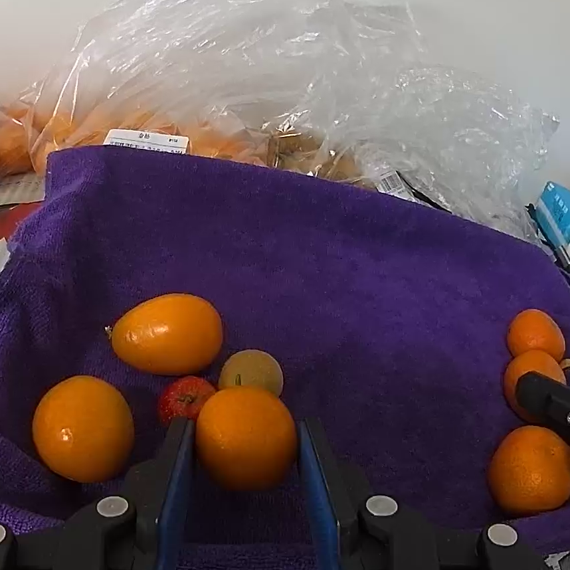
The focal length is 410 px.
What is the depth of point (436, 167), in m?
0.282
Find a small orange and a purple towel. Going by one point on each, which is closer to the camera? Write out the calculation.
Small orange: at (246, 432), depth ≈ 10.6 cm
Purple towel: at (382, 303), depth ≈ 21.7 cm
Comparison: 10.6 < 21.7
Answer: small orange
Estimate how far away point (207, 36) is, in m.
0.238
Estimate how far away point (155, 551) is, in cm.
6.9
